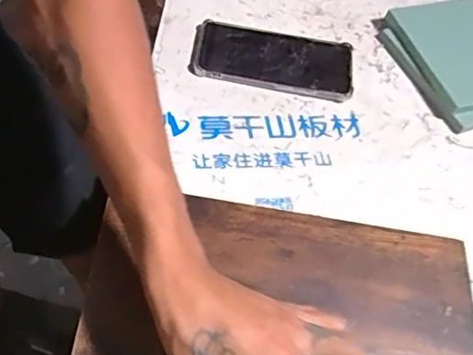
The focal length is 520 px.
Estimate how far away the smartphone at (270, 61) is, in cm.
55.5
